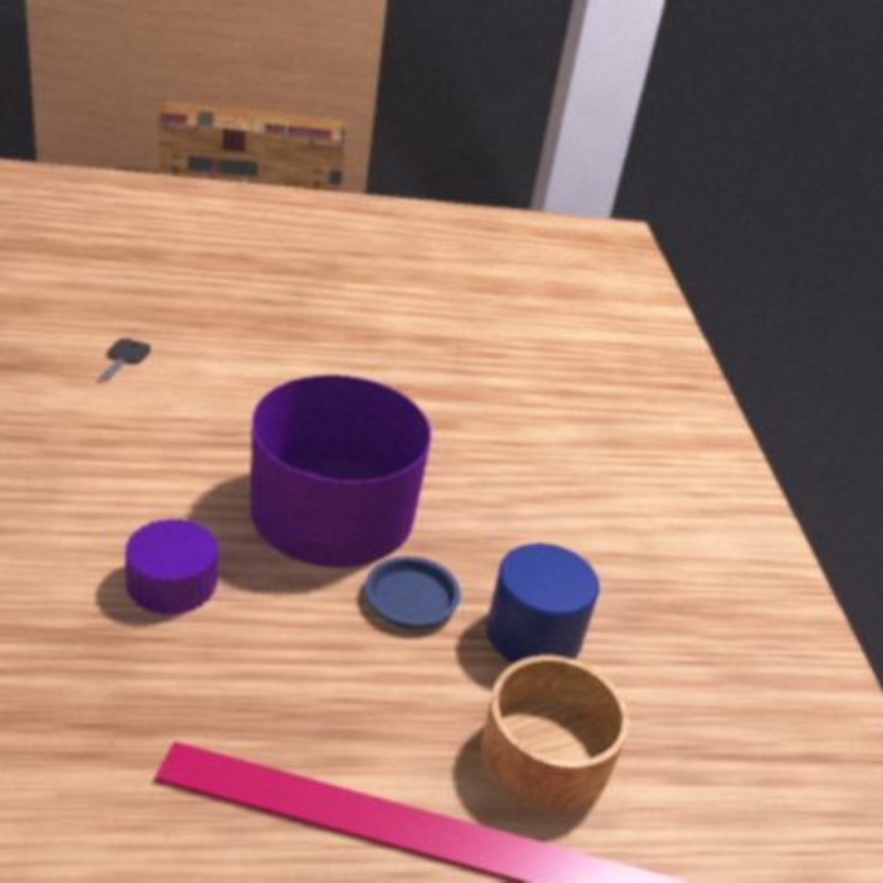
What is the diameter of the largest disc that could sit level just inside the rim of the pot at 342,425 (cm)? 10
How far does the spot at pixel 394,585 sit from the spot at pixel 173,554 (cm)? 13
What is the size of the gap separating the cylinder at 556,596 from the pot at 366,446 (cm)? 7
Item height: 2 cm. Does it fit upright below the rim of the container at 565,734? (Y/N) Y
